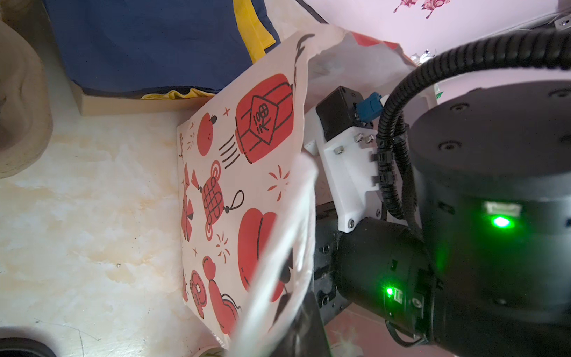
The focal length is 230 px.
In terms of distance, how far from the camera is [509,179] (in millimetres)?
60

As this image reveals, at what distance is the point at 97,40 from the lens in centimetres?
21.6

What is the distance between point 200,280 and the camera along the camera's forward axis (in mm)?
233

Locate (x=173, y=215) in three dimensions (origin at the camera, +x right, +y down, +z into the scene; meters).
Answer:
(-0.137, 0.043, 0.296)

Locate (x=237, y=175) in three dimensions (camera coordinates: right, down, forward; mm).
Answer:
(-36, -2, 179)

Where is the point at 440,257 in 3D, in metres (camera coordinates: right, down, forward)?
(0.063, 0.030, 0.094)

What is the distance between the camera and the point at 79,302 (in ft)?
0.774

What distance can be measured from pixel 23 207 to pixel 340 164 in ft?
0.907

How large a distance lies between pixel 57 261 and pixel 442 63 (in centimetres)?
32.6

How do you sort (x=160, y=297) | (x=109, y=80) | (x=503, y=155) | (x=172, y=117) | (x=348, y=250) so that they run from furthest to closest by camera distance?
1. (x=172, y=117)
2. (x=160, y=297)
3. (x=109, y=80)
4. (x=348, y=250)
5. (x=503, y=155)

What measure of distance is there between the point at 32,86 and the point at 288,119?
188 mm

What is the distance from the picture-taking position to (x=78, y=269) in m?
0.238

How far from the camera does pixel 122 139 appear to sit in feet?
0.877

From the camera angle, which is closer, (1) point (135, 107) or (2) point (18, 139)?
(2) point (18, 139)

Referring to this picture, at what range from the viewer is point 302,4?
50.6 cm

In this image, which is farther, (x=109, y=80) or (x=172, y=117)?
(x=172, y=117)

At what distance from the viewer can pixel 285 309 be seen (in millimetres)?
82

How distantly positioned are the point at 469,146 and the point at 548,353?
3.44 inches

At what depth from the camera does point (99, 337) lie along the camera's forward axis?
243 mm

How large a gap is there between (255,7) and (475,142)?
355 mm

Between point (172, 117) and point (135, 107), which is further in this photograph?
point (172, 117)

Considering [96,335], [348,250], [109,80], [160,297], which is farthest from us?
[160,297]

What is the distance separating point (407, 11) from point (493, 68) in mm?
642
